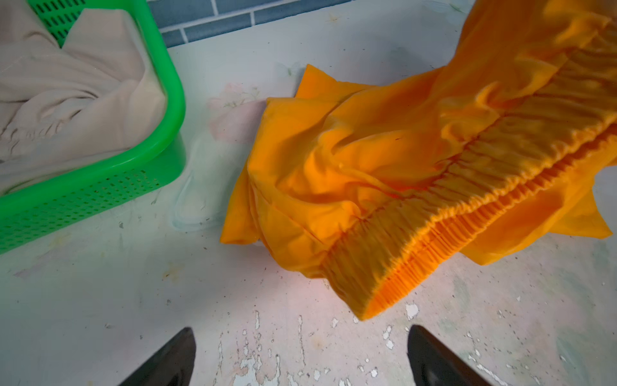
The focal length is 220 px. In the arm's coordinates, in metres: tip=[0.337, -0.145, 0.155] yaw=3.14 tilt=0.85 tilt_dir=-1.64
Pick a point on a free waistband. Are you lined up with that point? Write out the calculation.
Free waistband: at (434, 214)
Where the gripper would land if lowered vertically: (287, 315)
Offset right in the picture ≈ 0.084 m
Offset up in the picture ≈ 0.057 m
Picture right, in the arm's axes = (cos(yaw), sin(yaw)) = (cos(3.14), sin(3.14)) = (-1.000, 0.002)
Picture up, in the arm's axes = (-sin(yaw), cos(yaw)) = (-0.002, -1.000)
Move = offset right · picture right + offset up · picture up = 0.084 · (-1.000, 0.002) + 0.057 · (-0.002, -1.000) = (-0.084, -0.057) m
Goal = tip + move = (0.337, -0.145) + (-0.084, -0.057) = (0.253, -0.202) m
Distance to move = √((-0.084)² + (-0.057)²) = 0.102 m
Lined up (within 0.02 m)? 0.102 ≥ 0.02, so no
